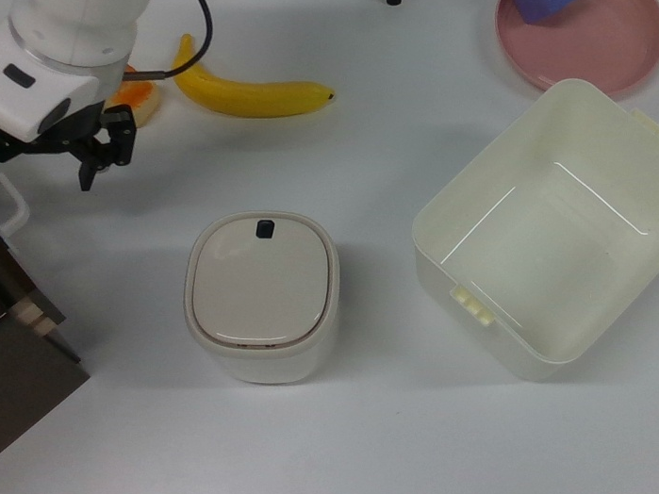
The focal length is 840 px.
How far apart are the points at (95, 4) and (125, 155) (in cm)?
23.8
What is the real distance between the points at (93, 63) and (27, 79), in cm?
4.6
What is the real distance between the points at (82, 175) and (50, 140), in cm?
12.4
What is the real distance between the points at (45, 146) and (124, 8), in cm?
20.9
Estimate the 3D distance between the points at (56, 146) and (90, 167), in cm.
5.2
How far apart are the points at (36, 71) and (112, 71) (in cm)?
5.4
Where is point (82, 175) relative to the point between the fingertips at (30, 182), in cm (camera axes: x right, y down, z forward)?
4.2, -0.6, 1.7
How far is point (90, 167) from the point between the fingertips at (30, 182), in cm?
5.9
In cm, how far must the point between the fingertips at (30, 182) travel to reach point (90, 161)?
6.6
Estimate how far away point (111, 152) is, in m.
0.770
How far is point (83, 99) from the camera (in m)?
0.624
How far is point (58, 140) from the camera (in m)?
0.675
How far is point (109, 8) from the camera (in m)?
0.562
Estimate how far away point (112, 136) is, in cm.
73.9
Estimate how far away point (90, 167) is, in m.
0.771
